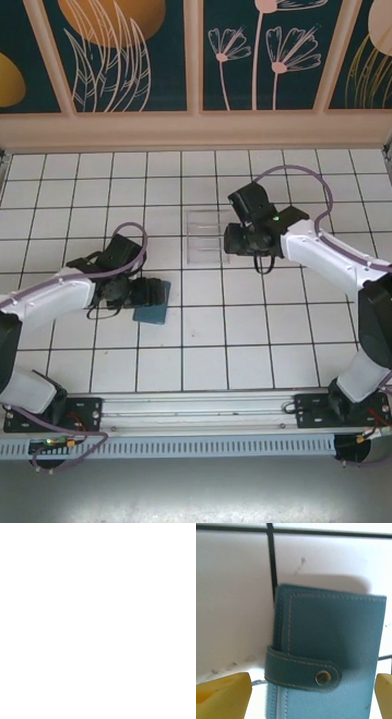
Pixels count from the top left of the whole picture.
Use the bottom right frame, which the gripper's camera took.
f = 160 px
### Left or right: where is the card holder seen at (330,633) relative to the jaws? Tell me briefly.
Easy: right.

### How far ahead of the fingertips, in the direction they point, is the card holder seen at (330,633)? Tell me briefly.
Estimated 0.019 metres.

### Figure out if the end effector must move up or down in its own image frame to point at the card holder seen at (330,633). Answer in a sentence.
The gripper should go up.

